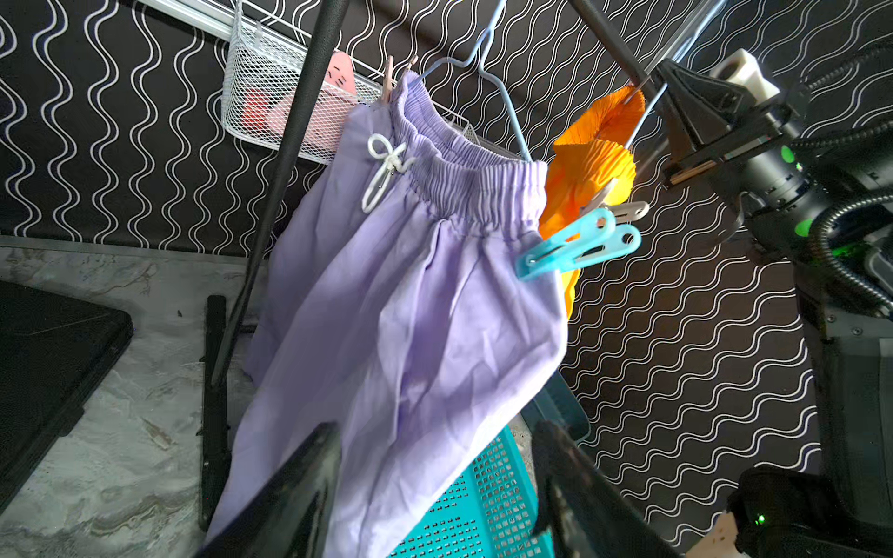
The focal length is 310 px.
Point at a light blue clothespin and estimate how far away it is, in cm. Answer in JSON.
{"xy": [559, 254], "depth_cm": 19.9}
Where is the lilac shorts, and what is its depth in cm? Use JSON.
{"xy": [379, 270], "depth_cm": 25.1}
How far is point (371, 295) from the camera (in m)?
0.242
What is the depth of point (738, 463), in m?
0.595
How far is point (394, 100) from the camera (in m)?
0.305
